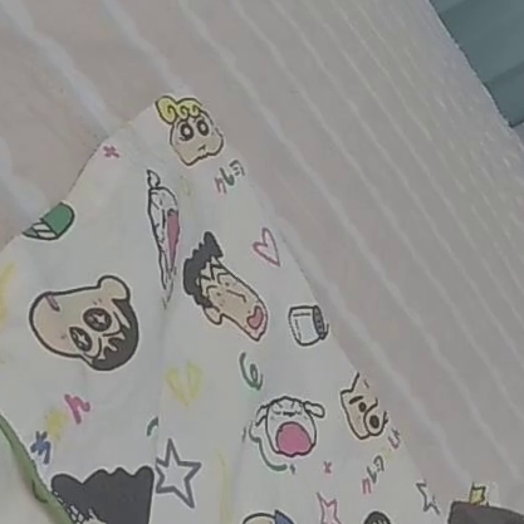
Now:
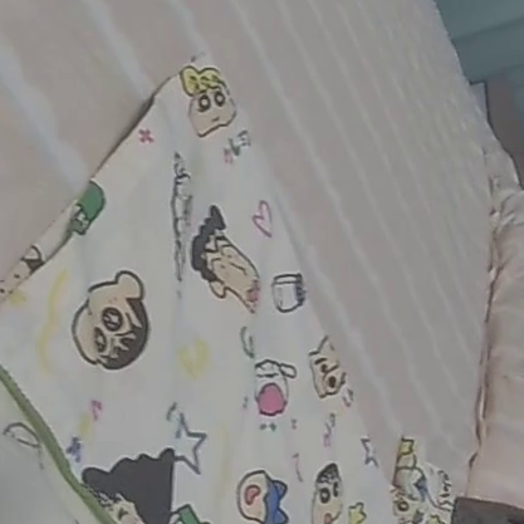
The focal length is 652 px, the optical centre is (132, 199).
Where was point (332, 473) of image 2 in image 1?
[380, 521]
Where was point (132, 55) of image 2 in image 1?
[97, 97]
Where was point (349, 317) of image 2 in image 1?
[387, 355]
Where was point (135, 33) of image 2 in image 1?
[98, 75]
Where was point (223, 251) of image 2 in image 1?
[219, 279]
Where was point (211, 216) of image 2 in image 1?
[205, 242]
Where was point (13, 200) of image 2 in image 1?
out of view
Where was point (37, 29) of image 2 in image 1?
out of view
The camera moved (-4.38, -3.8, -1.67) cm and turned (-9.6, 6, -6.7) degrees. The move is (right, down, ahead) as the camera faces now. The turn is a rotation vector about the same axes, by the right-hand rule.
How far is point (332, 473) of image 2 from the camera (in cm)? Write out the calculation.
In image 1: (380, 521)
Lens distortion: too large to triangulate
Depth by eye ≈ 40.1 cm
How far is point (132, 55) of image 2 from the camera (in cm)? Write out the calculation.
In image 1: (97, 97)
Lens distortion: small
With the camera's turn undone = (97, 97) rotated by (9.6, -6, 6.7) degrees = (44, -28)
Parallax in x = 44 − 132 = -88 px
Pixels from centre = 44 − 132 = -88 px
Depth = (focal length × move right − pixels from centre × move ahead) / parallax = (652 × (-4.38) − (-88) × (-1.67)) / (-88) = (-2855.76 − 146.96) / (-88) = -3002.72 / (-88) = 34.1 cm
